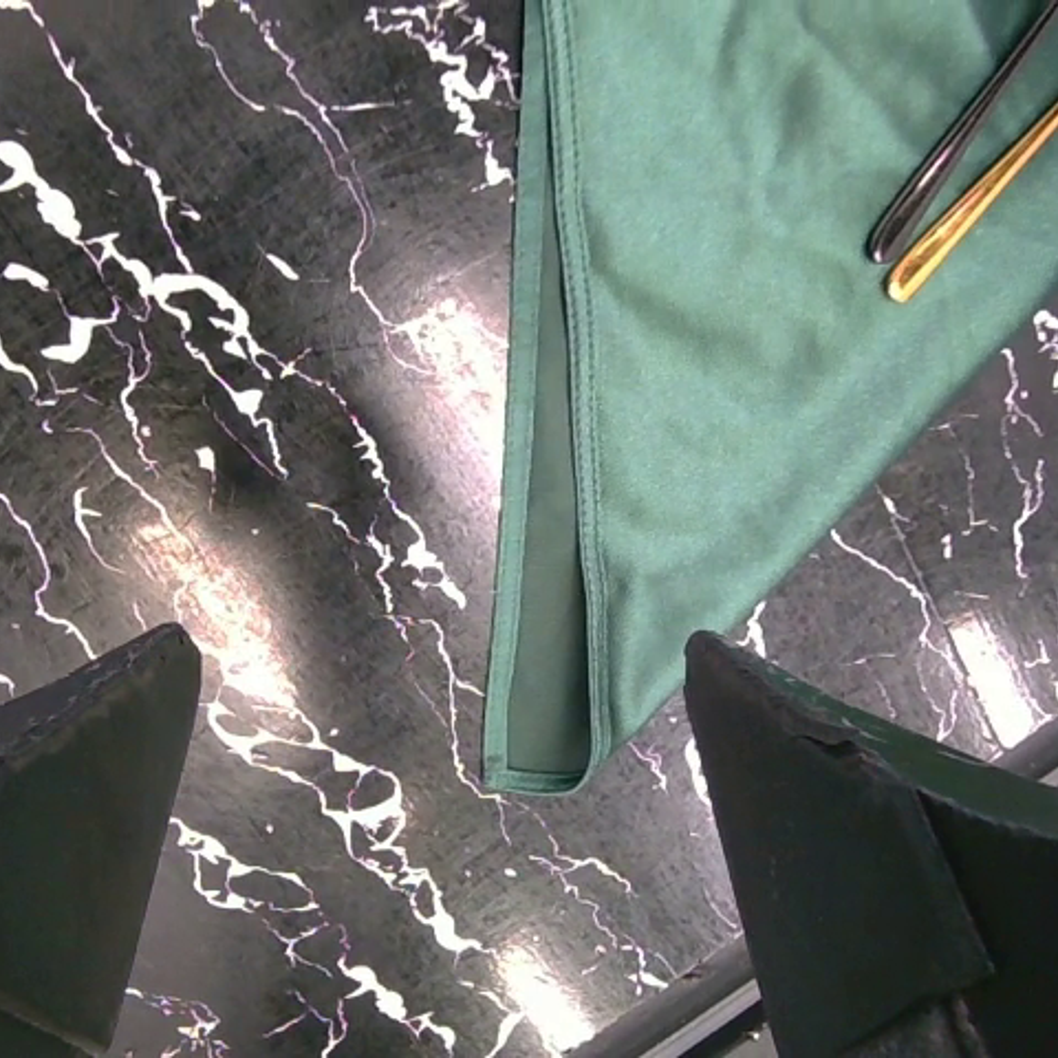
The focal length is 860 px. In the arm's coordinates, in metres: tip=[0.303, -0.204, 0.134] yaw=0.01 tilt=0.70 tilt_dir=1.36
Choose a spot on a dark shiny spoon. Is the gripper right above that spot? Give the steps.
Dark shiny spoon: pixel (898, 221)
Going straight down, the gripper lands at: (378, 527)
Gap right in the picture ≈ 0.165 m
Gap up in the picture ≈ 0.096 m
Picture right, in the arm's axes = (cos(yaw), sin(yaw)) = (cos(0.01), sin(0.01)) = (1.000, 0.010)
Picture up, in the arm's axes = (-sin(yaw), cos(yaw)) = (-0.010, 1.000)
Move = gap right × picture right + gap up × picture up = 0.165 × (1.000, 0.010) + 0.096 × (-0.010, 1.000) = (0.164, 0.098) m
Goal = tip + move = (0.303, -0.204) + (0.164, 0.098) = (0.467, -0.106) m
Distance to move = √(0.164² + 0.098²) = 0.191 m
Lined up (within 0.02 m)? 0.191 ≥ 0.02, so no
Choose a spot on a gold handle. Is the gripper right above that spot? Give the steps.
Gold handle: pixel (935, 243)
Going straight down, the gripper lands at: (378, 527)
Gap right in the picture ≈ 0.179 m
Gap up in the picture ≈ 0.090 m
Picture right, in the arm's axes = (cos(yaw), sin(yaw)) = (cos(0.01), sin(0.01)) = (1.000, 0.010)
Picture up, in the arm's axes = (-sin(yaw), cos(yaw)) = (-0.010, 1.000)
Move = gap right × picture right + gap up × picture up = 0.179 × (1.000, 0.010) + 0.090 × (-0.010, 1.000) = (0.178, 0.092) m
Goal = tip + move = (0.303, -0.204) + (0.178, 0.092) = (0.481, -0.112) m
Distance to move = √(0.178² + 0.092²) = 0.200 m
Lined up (within 0.02 m)? 0.200 ≥ 0.02, so no
